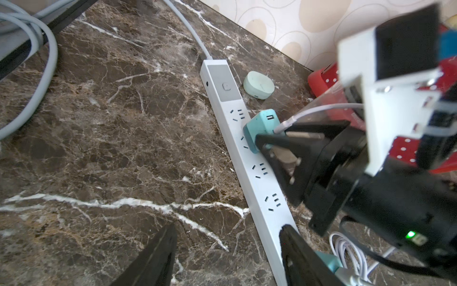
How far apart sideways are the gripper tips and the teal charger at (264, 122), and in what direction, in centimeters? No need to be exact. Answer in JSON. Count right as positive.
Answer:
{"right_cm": 5}
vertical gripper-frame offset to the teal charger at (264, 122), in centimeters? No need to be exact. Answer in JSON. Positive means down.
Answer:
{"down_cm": -2}
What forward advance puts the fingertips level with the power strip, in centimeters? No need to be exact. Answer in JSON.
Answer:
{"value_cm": 9}
